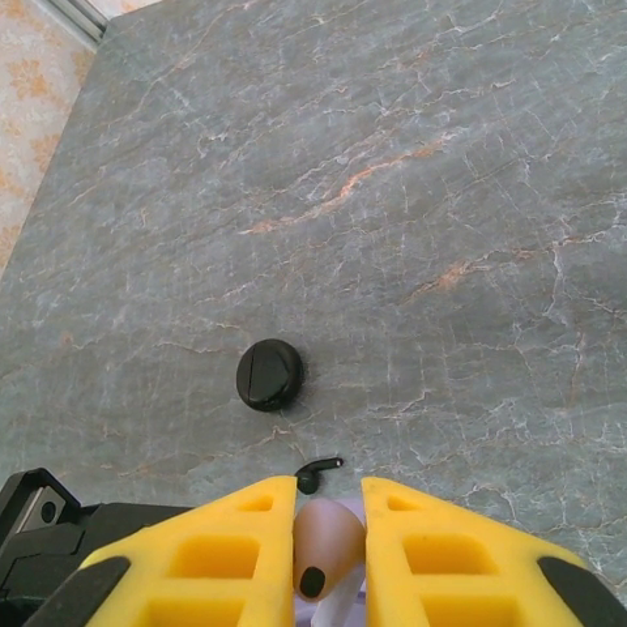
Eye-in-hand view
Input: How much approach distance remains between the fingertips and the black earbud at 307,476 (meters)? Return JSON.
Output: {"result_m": 0.166}
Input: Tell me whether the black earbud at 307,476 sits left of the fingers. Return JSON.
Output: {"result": true}
